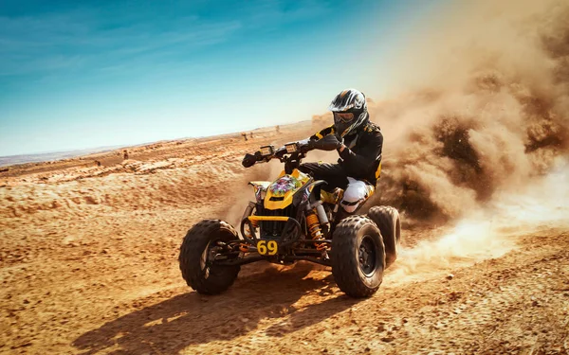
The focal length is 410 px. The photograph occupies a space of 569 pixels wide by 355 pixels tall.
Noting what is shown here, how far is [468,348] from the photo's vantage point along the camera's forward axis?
3.21 metres

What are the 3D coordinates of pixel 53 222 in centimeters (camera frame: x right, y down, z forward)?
(-544, 107, 968)

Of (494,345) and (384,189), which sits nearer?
(494,345)

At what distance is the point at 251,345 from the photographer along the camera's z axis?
13.0 feet

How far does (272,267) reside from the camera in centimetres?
695

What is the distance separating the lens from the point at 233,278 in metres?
5.79

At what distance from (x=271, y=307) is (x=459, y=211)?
5869mm

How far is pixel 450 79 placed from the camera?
47.1 feet

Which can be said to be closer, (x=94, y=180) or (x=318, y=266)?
(x=318, y=266)

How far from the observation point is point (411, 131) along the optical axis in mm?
11383

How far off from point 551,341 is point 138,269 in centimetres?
635

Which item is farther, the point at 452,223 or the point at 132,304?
the point at 452,223

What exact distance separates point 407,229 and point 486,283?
4.34m

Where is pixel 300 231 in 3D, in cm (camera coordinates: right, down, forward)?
(19, 66, 501)

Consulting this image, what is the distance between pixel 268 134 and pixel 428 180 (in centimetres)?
5035

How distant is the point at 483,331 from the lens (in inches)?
135

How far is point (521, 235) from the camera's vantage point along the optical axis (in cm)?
710

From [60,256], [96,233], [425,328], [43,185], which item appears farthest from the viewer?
[43,185]

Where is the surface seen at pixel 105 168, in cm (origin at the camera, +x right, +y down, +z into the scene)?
(-1265, -67, 2906)

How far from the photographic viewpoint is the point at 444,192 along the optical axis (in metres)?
9.27

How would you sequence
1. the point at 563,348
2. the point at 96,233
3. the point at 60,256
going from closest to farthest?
the point at 563,348
the point at 60,256
the point at 96,233

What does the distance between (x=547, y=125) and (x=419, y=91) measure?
17.4 ft

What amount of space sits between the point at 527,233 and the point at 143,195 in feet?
32.2
